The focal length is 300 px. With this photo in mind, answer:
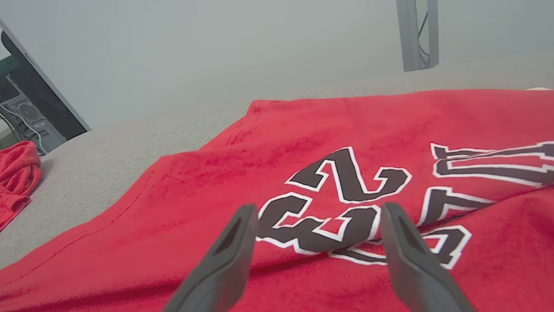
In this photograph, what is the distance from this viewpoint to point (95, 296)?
194 millimetres

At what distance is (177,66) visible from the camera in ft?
2.499

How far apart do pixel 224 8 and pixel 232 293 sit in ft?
2.161

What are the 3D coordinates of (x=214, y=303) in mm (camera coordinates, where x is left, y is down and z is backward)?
(14, 33, -70)

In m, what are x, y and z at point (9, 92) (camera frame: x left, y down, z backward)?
(0.947, -0.224, -1.168)

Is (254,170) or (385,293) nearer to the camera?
(385,293)

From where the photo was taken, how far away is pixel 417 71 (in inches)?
13.59

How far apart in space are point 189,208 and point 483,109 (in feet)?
0.680

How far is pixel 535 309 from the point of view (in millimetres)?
103

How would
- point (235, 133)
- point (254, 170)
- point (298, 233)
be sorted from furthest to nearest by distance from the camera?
point (235, 133)
point (254, 170)
point (298, 233)

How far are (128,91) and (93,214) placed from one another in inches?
24.95

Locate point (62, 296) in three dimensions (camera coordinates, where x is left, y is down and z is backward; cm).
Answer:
(12.9, 8.5, -19.6)

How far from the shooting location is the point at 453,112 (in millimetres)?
191

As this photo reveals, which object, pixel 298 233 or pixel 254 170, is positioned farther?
pixel 254 170

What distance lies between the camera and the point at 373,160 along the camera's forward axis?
0.630 feet

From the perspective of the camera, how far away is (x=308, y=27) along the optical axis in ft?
1.998

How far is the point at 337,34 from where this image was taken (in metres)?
0.598

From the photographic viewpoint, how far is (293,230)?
165 millimetres

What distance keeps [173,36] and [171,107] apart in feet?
0.654

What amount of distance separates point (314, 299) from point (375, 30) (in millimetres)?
554

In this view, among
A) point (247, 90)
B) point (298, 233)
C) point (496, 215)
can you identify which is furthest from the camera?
point (247, 90)

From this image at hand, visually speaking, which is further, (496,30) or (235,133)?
(496,30)

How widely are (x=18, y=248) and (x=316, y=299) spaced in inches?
12.62
